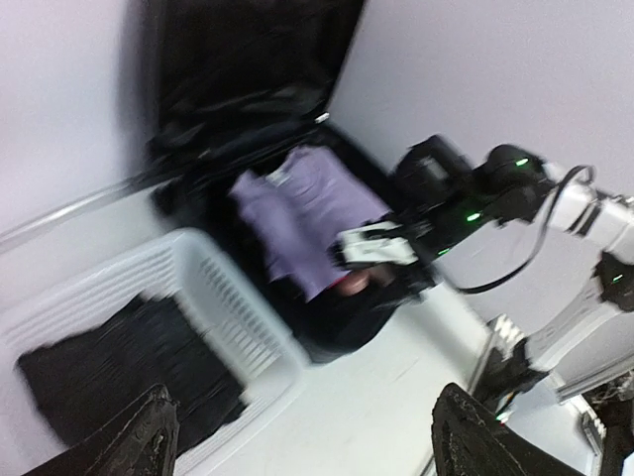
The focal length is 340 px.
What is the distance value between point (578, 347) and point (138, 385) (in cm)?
88.9

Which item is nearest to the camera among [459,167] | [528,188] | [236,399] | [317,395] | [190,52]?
[528,188]

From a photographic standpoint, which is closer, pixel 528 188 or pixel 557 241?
pixel 528 188

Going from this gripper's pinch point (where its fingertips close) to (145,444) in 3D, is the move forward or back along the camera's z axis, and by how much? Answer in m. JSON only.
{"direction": "back", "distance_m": 0.020}

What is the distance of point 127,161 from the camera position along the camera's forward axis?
22.21 inches

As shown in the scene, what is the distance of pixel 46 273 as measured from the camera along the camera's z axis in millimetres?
409

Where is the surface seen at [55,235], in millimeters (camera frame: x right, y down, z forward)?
(-414, 5, 450)

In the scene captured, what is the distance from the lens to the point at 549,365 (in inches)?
17.77

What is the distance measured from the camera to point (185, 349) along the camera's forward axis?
15.68 inches

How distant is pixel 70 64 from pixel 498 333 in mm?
961

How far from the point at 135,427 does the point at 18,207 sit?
56.6cm

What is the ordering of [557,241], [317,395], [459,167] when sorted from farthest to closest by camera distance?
[557,241]
[317,395]
[459,167]

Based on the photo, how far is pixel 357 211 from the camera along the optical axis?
2.052ft

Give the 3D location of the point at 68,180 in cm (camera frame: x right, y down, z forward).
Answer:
(-41.3, -8.9, 47.9)

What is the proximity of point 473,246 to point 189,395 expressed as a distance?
636 millimetres

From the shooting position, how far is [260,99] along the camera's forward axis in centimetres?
63.7

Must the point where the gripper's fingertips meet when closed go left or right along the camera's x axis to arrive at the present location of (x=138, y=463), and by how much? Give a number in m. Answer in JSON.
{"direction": "left", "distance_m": 0.047}

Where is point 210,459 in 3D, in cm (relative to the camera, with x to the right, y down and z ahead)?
(-9.8, 22.6, 27.7)

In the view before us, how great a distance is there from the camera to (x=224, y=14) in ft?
1.349

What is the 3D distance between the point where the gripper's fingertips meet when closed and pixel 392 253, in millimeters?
312

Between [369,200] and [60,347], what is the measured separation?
581mm

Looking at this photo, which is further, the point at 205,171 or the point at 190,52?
the point at 205,171

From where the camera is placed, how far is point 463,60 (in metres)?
0.553

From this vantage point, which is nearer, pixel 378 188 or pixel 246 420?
pixel 246 420

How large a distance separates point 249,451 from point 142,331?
21.3 cm

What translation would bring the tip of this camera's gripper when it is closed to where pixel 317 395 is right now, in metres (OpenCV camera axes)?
(0.015, 0.193, 0.380)

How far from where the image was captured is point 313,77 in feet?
2.217
